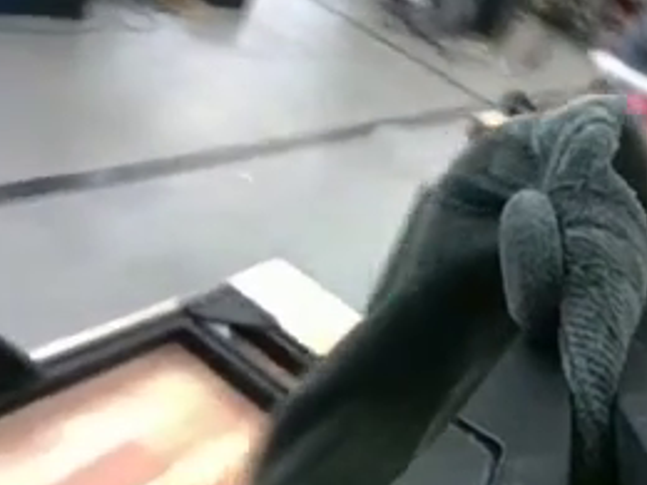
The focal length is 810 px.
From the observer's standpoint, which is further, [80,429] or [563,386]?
[80,429]

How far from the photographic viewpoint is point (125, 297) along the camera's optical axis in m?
2.199

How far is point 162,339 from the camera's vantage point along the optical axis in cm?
68.6

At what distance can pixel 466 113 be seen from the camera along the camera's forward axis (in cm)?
468.7

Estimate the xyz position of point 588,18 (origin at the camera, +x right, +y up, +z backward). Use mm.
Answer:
(1805, 1539, -5259)

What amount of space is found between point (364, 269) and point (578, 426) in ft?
8.740

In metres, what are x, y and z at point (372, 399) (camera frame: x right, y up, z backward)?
(0.008, -0.025, -0.129)

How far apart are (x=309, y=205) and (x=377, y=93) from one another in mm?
1681

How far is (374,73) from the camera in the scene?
4841 mm

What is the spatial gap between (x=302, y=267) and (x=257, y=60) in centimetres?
187.6

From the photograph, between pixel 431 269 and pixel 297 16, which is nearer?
pixel 431 269

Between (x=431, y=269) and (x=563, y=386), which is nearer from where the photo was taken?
(x=563, y=386)

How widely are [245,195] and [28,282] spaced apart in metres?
0.938

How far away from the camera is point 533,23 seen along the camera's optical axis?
5.479 metres

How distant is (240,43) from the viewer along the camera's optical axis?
14.213ft

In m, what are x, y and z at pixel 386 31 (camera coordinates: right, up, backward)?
(0.440, 1.426, -5.438)

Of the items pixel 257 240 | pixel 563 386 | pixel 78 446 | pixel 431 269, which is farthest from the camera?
pixel 257 240

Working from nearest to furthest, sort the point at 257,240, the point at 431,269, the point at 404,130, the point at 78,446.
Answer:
the point at 431,269, the point at 78,446, the point at 257,240, the point at 404,130

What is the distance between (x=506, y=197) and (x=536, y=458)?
5.8 cm

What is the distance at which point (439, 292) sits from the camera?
0.124 m

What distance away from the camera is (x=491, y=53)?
5.796 metres

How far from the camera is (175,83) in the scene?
3550 mm
